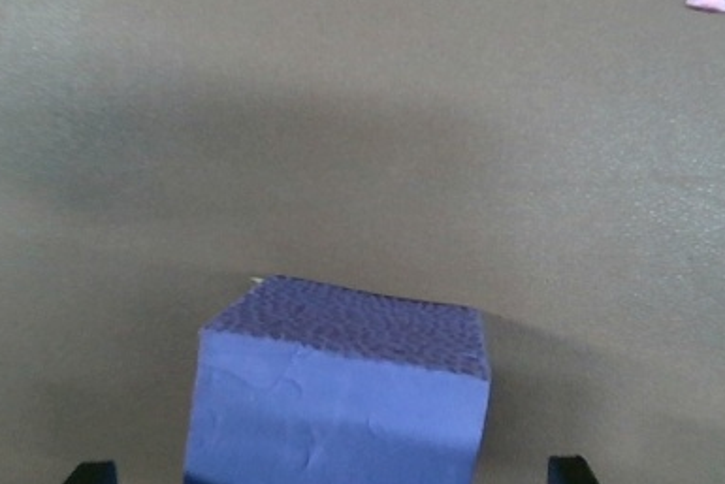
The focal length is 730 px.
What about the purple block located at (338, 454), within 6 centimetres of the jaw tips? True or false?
true

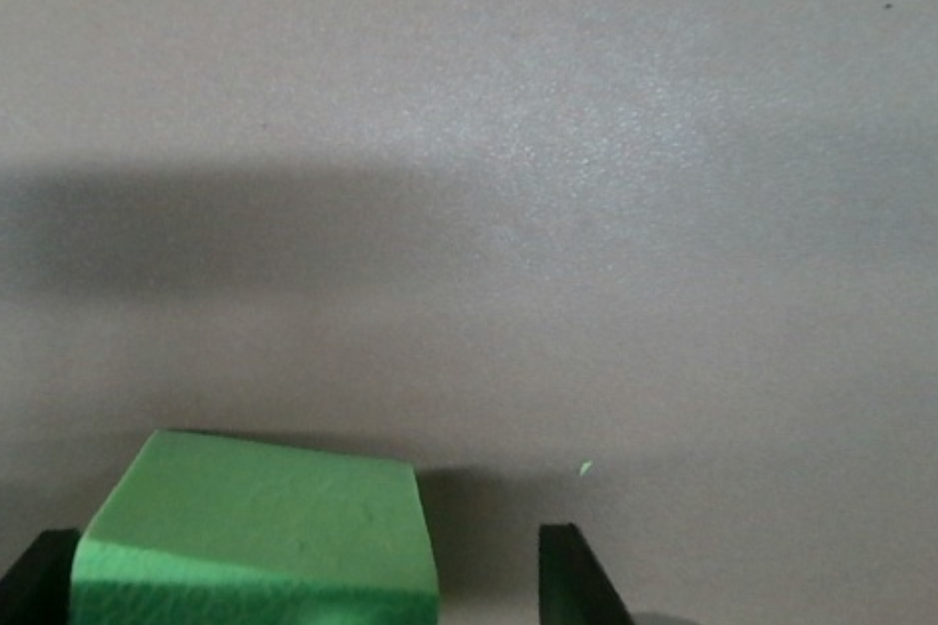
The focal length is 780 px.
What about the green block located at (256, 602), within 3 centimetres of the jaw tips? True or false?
false

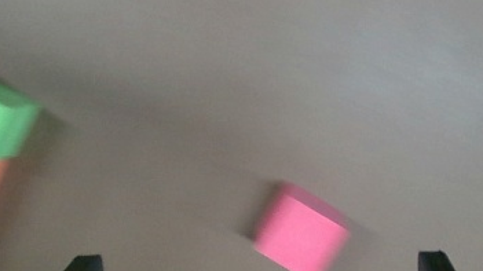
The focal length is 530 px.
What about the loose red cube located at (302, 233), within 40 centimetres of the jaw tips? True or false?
true

